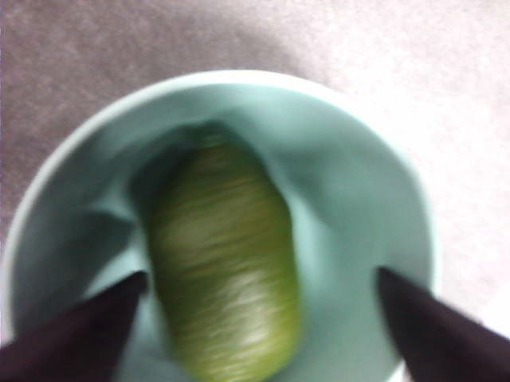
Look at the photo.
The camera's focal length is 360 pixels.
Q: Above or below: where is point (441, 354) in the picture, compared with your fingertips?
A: In the picture, point (441, 354) is below the fingertips.
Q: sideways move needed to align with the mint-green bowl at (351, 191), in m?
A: To line the gripper up with the mint-green bowl at (351, 191), it needs to move 0.033 meters to the right.
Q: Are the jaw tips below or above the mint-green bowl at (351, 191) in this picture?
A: The jaw tips appear below the mint-green bowl at (351, 191) in the picture.
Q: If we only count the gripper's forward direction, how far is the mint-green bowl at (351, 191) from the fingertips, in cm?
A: The forward distance from the fingertips along the gripper's pointing direction to the mint-green bowl at (351, 191) is 2.1 centimeters.
